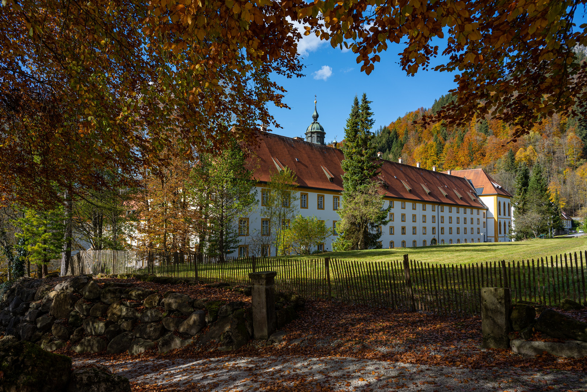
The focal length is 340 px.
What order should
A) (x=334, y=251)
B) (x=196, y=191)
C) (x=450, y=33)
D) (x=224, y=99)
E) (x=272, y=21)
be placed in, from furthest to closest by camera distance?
(x=334, y=251), (x=196, y=191), (x=224, y=99), (x=450, y=33), (x=272, y=21)

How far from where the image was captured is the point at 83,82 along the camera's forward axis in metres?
6.25

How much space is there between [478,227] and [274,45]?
68333mm

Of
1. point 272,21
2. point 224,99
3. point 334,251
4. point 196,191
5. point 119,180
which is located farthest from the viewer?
point 334,251

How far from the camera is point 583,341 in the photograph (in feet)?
16.5

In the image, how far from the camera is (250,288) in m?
10.1

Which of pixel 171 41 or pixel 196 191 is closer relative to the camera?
pixel 171 41

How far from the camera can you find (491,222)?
216 feet

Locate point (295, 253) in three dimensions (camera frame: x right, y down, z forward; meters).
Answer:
(0.18, 4.54, 26.50)

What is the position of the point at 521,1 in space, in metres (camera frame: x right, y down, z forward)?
(2.39, -2.04, 3.54)

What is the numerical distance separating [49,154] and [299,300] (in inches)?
290

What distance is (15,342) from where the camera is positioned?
4.42m

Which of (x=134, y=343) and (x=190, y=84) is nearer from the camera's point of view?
(x=190, y=84)

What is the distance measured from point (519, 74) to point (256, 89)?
540cm

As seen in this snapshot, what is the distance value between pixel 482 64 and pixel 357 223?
938 inches

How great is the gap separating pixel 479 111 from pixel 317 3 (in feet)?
14.6

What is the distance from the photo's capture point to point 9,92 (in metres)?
7.07

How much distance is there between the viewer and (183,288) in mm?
11141

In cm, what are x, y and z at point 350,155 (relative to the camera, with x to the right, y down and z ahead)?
(502, -361, 2988)

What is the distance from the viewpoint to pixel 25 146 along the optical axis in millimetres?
7996

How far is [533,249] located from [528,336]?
25325 mm

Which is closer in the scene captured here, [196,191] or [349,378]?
[349,378]

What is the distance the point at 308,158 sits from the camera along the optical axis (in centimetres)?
3891
